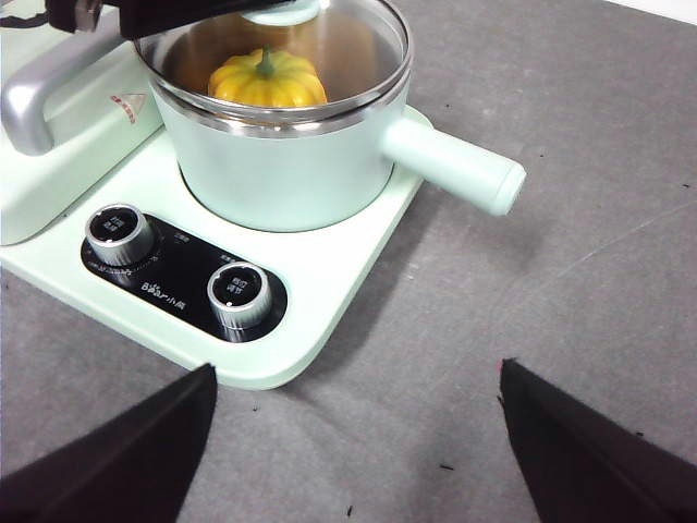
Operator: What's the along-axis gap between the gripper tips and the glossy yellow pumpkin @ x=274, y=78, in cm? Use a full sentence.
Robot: The approach depth from the fingertips to the glossy yellow pumpkin @ x=274, y=78 is about 24.4 centimeters.
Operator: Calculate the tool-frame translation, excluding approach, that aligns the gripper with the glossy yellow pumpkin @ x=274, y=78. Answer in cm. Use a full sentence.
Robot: The sideways and vertical offset from the gripper's axis to the glossy yellow pumpkin @ x=274, y=78 is 5.5 centimeters to the left and 6.6 centimeters up.
